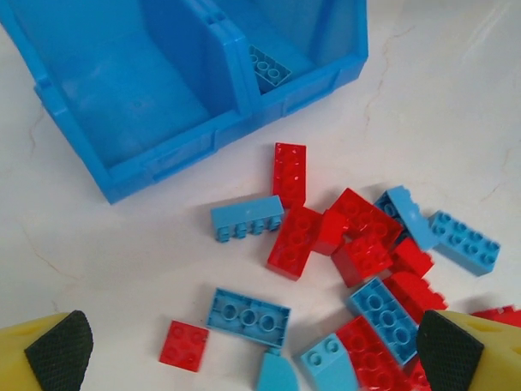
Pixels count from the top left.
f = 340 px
[request] Compute the left/right, up/down and forward/back components of the move to the blue bin at pixel (150, 82), in the hand frame. (in cm)
[reply] Left 11.7 centimeters, up 2.9 centimeters, forward 34.3 centimeters
[request] right shift needed to reach the blue brick at pixel (470, 249)?
[reply] Yes
[request] Guess how far the blue brick at pixel (470, 249) is from the lens. (in cm)
[reply] 30.9 centimeters
